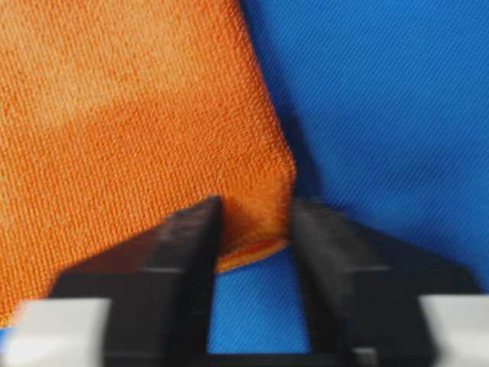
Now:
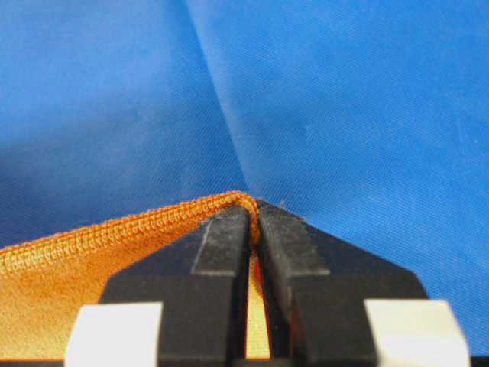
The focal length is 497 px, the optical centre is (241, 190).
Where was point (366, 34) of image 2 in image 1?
out of view
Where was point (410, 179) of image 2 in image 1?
out of view
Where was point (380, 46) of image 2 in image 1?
out of view
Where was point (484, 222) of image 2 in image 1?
out of view
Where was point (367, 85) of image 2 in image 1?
out of view
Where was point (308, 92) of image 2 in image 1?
out of view
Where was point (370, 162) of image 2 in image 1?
out of view
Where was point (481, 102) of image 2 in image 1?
out of view
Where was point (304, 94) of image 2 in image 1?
out of view
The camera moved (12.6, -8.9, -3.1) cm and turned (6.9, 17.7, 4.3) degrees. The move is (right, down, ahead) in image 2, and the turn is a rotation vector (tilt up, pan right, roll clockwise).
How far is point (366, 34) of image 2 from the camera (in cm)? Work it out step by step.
In image 1: out of view, so can't triangulate
Depth ≈ 28.2 cm
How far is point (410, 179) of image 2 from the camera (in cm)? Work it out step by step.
In image 1: out of view, so can't triangulate
Depth ≈ 26.8 cm
